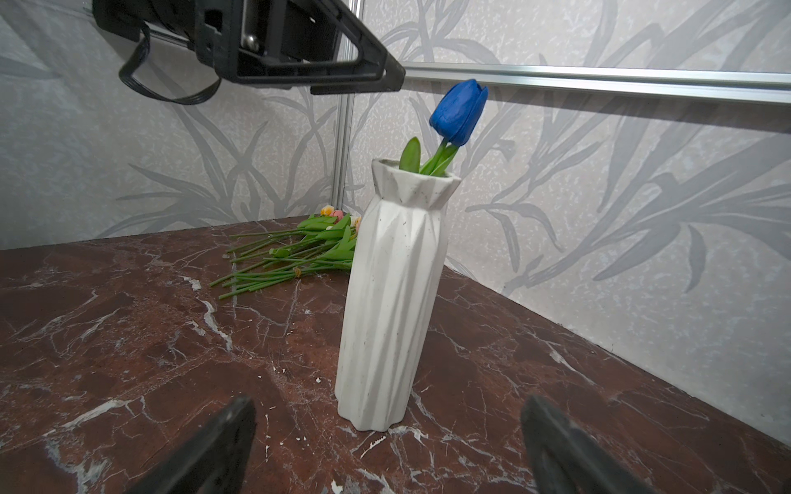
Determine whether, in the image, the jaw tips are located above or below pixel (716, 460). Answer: Above
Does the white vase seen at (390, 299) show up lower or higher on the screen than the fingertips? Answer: Higher
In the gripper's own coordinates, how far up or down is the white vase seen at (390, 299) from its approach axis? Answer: 47 millimetres down
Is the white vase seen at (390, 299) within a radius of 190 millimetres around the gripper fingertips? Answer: Yes
